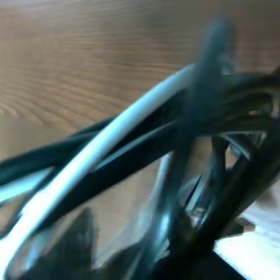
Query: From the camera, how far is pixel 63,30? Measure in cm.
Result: approx. 37.2cm
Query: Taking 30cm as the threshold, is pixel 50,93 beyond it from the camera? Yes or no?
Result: yes
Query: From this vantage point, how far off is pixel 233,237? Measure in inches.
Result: approx. 8.3in
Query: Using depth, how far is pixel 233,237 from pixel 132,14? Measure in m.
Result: approx. 0.257m
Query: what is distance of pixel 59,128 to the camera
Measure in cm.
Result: approx. 35.8cm
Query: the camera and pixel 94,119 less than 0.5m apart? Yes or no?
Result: yes
